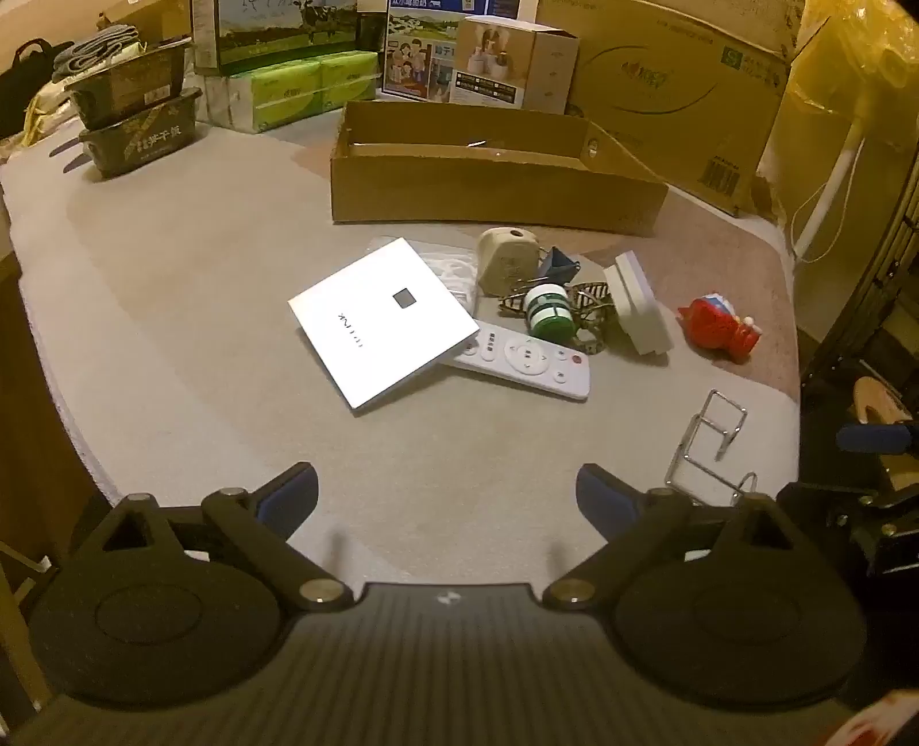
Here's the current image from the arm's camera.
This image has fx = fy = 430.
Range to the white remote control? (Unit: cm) ~26.5cm
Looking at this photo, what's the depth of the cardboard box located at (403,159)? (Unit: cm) ~32.7cm
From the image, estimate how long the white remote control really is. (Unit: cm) ~8.4cm
